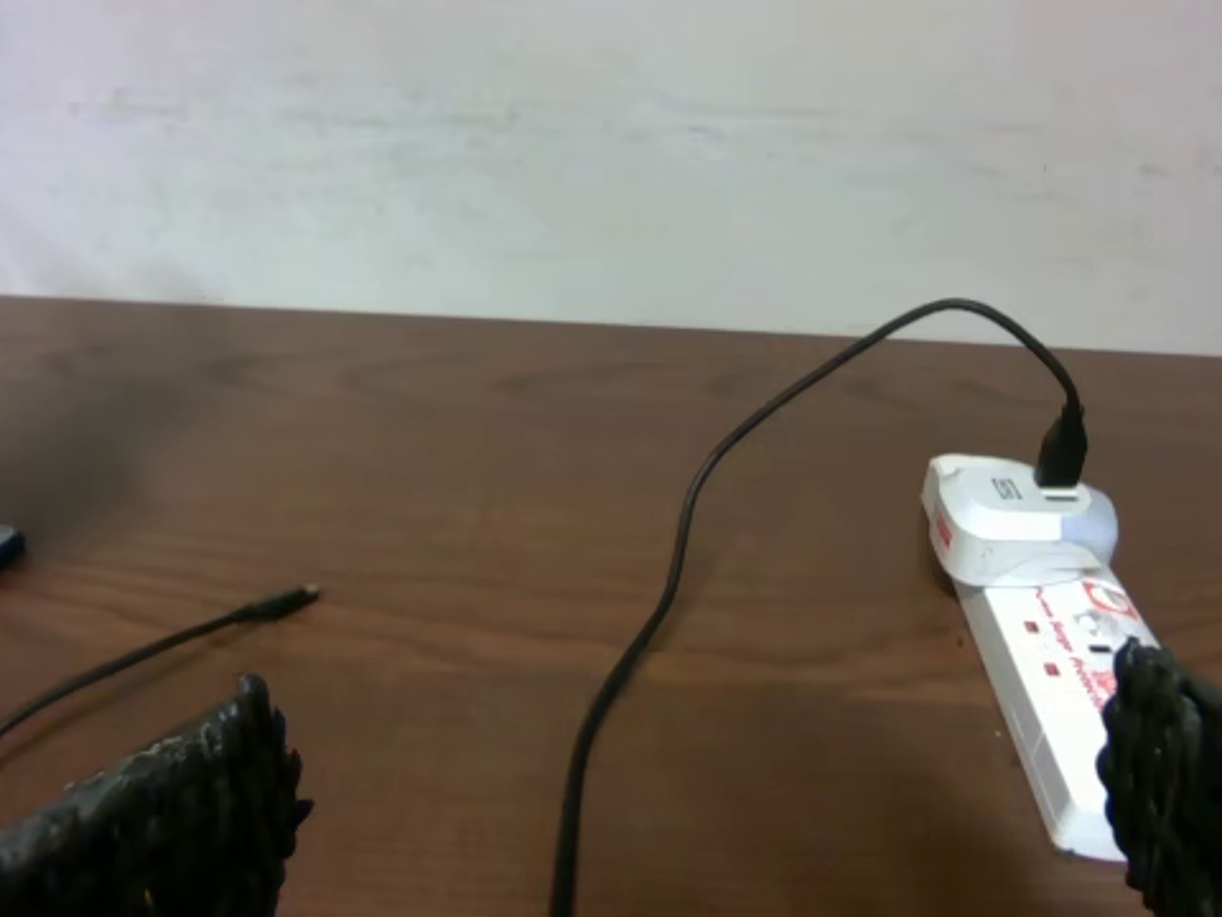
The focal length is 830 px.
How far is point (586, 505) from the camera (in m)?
0.422
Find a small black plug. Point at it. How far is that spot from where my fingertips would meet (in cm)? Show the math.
Where the fingertips would meet: pixel (675, 757), depth ≈ 9.5 cm
Small black plug: pixel (1060, 459), depth ≈ 33.5 cm
Forward = object depth - fingertip depth = 33.5 - 9.5 = 24.0 cm
Right of the fingertips ≈ 15.6 cm
Down from the fingertips ≈ -3.3 cm
Distance = sqrt(forward^2 + right^2 + down^2) = sqrt(24.0^2 + 15.6^2 + (-3.3)^2) = 28.8 cm
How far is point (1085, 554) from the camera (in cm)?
32.6
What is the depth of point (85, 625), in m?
0.338
